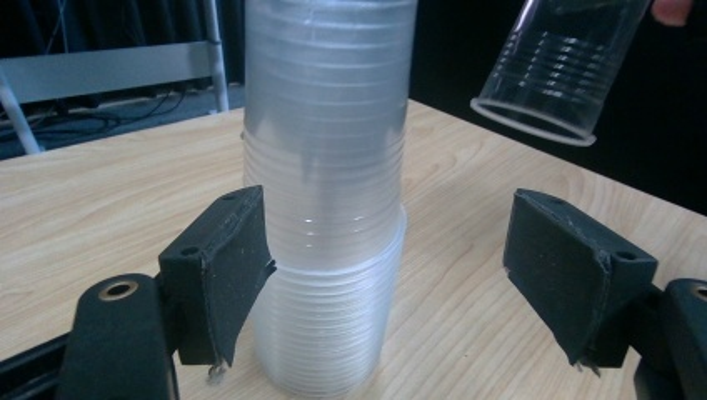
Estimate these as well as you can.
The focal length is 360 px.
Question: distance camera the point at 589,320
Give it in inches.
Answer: 2.8

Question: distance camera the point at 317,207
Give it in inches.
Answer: 4.7

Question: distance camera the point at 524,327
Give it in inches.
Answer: 8.9

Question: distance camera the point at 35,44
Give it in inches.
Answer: 59.7

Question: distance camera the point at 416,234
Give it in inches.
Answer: 11.5

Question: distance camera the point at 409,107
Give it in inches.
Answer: 20.9

